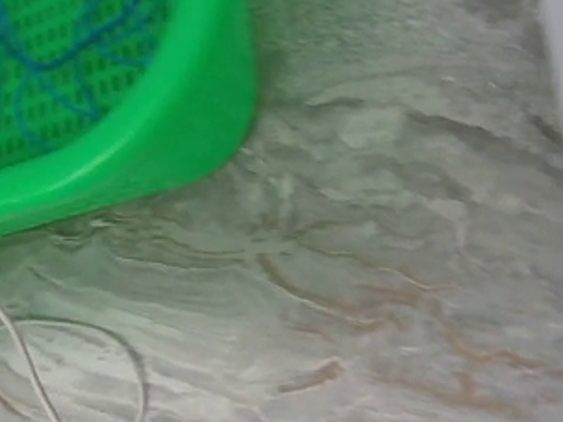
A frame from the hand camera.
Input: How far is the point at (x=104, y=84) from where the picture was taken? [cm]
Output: 31.5 cm
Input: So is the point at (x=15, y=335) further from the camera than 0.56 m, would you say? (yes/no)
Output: no
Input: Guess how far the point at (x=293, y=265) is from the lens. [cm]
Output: 26.2 cm
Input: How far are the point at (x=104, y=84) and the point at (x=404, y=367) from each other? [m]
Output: 0.176 m
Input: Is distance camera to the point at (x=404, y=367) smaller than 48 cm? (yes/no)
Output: yes
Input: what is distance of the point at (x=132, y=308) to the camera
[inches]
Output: 11.2 in
